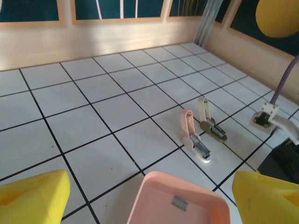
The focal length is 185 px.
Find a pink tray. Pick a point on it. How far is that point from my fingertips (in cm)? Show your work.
Where the fingertips would meet: at (151, 180), depth ≈ 9.4 cm
Pink tray: at (154, 196), depth ≈ 29.5 cm
Forward = object depth - fingertip depth = 29.5 - 9.4 = 20.1 cm
Right of the fingertips ≈ 0.8 cm
Down from the fingertips ≈ 10.0 cm
Straight-line distance = sqrt(forward^2 + right^2 + down^2) = sqrt(20.1^2 + 0.8^2 + 10.0^2) = 22.5 cm
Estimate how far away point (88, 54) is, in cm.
57.3
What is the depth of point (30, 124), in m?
0.35
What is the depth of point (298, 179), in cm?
27.0
